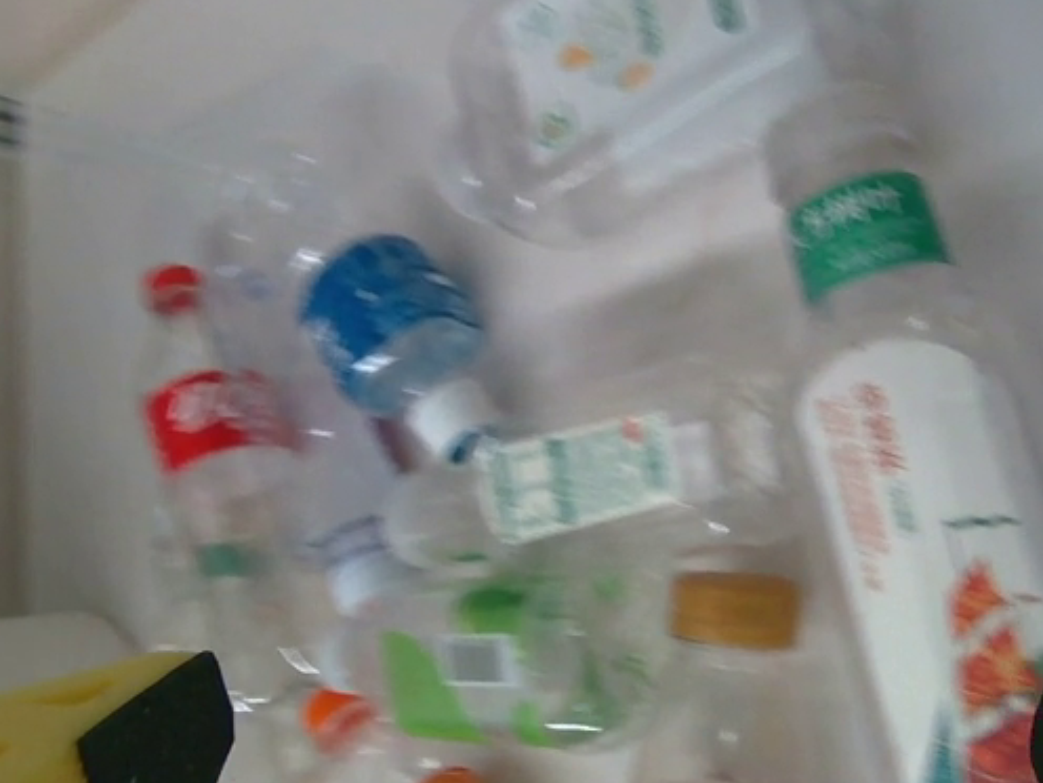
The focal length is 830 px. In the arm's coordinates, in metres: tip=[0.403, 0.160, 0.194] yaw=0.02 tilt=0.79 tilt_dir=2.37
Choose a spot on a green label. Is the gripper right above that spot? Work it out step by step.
Green label: at (871, 222)
Where the gripper would land: (916, 575)
Offset right in the image ≈ -0.015 m
Offset up in the image ≈ 0.087 m
Image right, in the arm's axes = (cos(yaw), sin(yaw)) = (cos(0.02), sin(0.02)) = (1.000, 0.020)
Image up, in the arm's axes = (-sin(yaw), cos(yaw)) = (-0.020, 1.000)
Move = offset right * image right + offset up * image up = -0.015 * (1.000, 0.020) + 0.087 * (-0.020, 1.000) = (-0.017, 0.087) m
Goal = tip + move = (0.403, 0.160) + (-0.017, 0.087) = (0.386, 0.247) m
Distance to move = sqrt((-0.017)^2 + 0.087^2) = 0.089 m
Lined up (within 0.02 m)? 0.089 >= 0.02, so no
